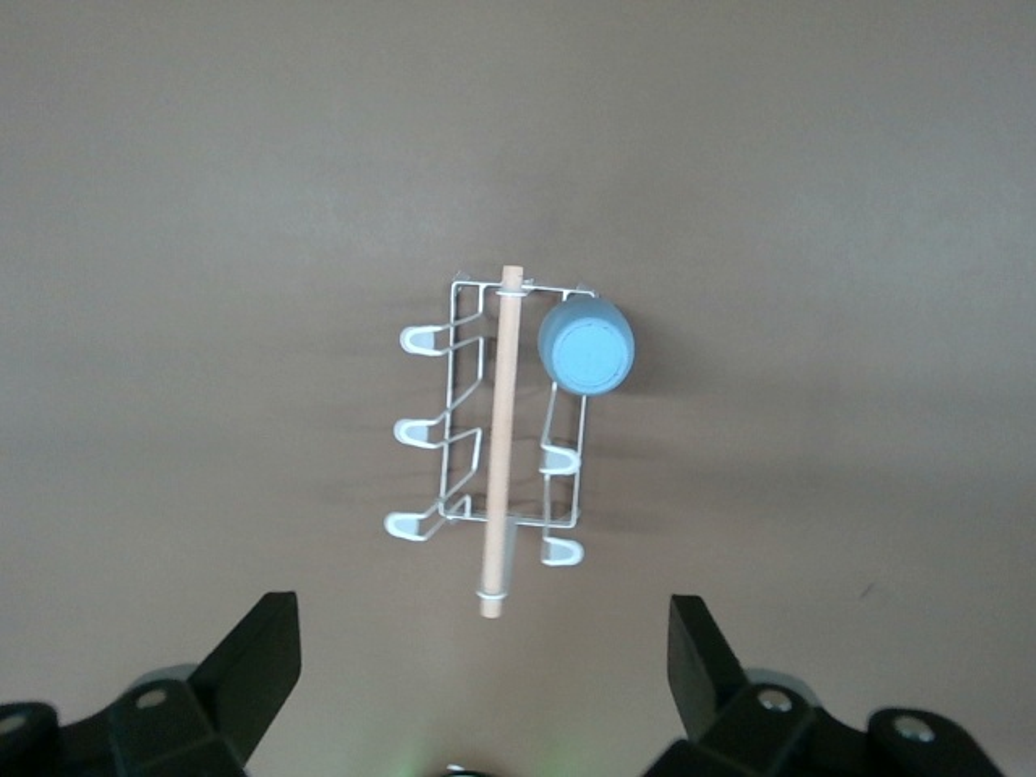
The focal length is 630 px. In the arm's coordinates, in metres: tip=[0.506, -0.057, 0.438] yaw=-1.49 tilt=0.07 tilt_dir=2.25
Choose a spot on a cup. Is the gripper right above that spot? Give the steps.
Cup: at (588, 343)
Where the gripper would land: (541, 400)
Error right in the image ≈ 0.039 m
Error up in the image ≈ 0.061 m
Image right, in the arm's axes = (cos(yaw), sin(yaw)) = (cos(-1.49), sin(-1.49)) = (0.081, -0.997)
Image up, in the arm's axes = (-sin(yaw), cos(yaw)) = (0.997, 0.081)
Move = error right × image right + error up × image up = 0.039 × (0.081, -0.997) + 0.061 × (0.997, 0.081) = (0.064, -0.034) m
Goal = tip + move = (0.506, -0.057) + (0.064, -0.034) = (0.570, -0.091) m
Distance to move = √(0.064² + (-0.034)²) = 0.072 m
Lined up (within 0.02 m)? 0.072 ≥ 0.02, so no
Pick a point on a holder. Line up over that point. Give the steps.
Holder: at (502, 436)
Where the gripper would land: (541, 400)
Error right in the image ≈ -0.020 m
Error up in the image ≈ 0.001 m
Image right, in the arm's axes = (cos(yaw), sin(yaw)) = (cos(-1.49), sin(-1.49)) = (0.081, -0.997)
Image up, in the arm's axes = (-sin(yaw), cos(yaw)) = (0.997, 0.081)
Move = error right × image right + error up × image up = -0.020 × (0.081, -0.997) + 0.001 × (0.997, 0.081) = (-0.001, 0.020) m
Goal = tip + move = (0.506, -0.057) + (-0.001, 0.020) = (0.505, -0.037) m
Distance to move = √((-0.001)² + 0.020²) = 0.02002 m
Already lined up (within 0.02 m)? 0.02002 ≥ 0.02, so no
